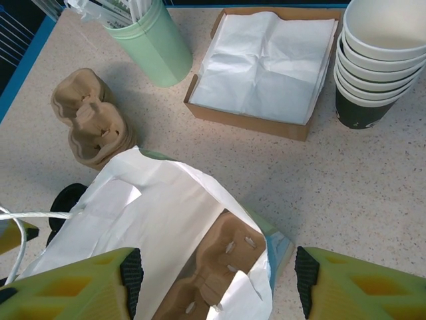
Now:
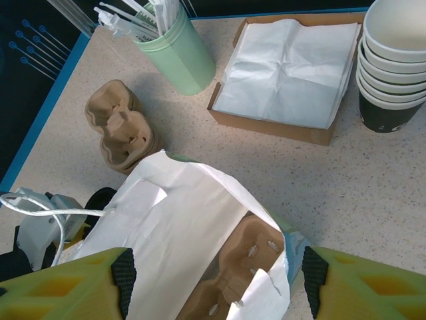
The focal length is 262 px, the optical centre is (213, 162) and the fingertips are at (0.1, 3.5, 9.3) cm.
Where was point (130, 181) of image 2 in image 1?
[100, 179]
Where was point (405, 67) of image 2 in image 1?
[381, 65]
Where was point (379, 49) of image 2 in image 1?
[357, 45]
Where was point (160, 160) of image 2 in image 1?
[133, 157]
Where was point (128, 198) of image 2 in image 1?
[98, 198]
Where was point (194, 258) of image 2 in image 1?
[170, 257]
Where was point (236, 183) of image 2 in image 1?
[215, 183]
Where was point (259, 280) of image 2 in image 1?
[238, 282]
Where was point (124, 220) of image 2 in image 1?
[94, 221]
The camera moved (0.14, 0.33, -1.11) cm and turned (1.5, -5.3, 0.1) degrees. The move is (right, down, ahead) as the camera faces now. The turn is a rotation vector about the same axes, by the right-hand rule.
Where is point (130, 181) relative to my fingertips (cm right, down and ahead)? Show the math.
Match in image 1: (100, 179)
Lens distortion: small
Without the rotation = (100, 179) rotated by (-1.5, 5.3, -0.1) degrees = (128, 185)
Disparity in y = 185 − 181 = 4 px, too small to triangulate
Estimated depth ≈ 21.2 cm
Right of the camera = (x − centre x) × depth ÷ focal length = (130 − 213) × 21.2 ÷ 262 = -6.7 cm
Down from the camera = (y − centre y) × depth ÷ focal length = (181 − 162) × 21.2 ÷ 262 = 1.5 cm
From the fingertips = (right, down, depth) − fingertips = (-6.7, 1.5, 21.2) − (0.1, 3.5, 9.3) = (-6.8, -2.0, 11.9) cm
Between the fingers? no
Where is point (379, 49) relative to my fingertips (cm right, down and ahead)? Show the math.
Match in image 1: (357, 45)
Lens distortion: small
Without the rotation = (357, 45) rotated by (-1.5, 5.3, -0.1) degrees = (388, 46)
Disparity in x = 388 − 379 = 9 px, too small to triangulate
Estimated depth ≈ 24.5 cm
Right of the camera ≈ 15.7 cm
Down from the camera ≈ -10.8 cm
From the fingertips = (right, down, depth) − fingertips = (15.7, -10.8, 24.5) − (0.1, 3.5, 9.3) = (15.6, -14.3, 15.2) cm
Between the fingers? no
